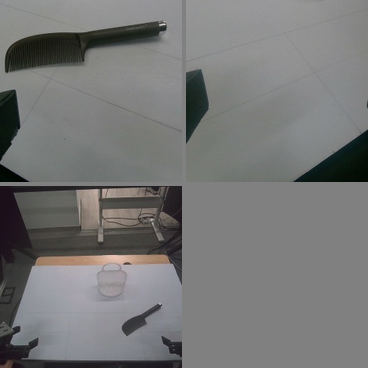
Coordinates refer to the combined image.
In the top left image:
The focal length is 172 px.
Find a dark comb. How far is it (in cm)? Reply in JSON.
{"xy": [50, 52], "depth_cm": 23.2}
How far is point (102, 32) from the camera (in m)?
0.229
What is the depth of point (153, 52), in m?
0.230
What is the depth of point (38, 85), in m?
0.217
